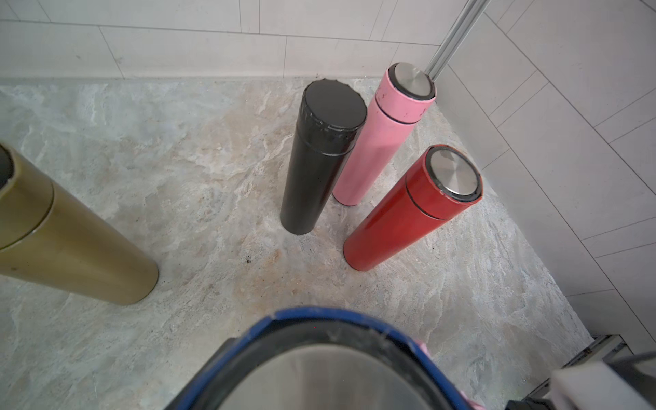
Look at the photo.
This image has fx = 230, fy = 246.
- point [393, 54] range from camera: 61.2 cm
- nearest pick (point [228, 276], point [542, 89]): point [228, 276]
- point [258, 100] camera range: 49.4 cm
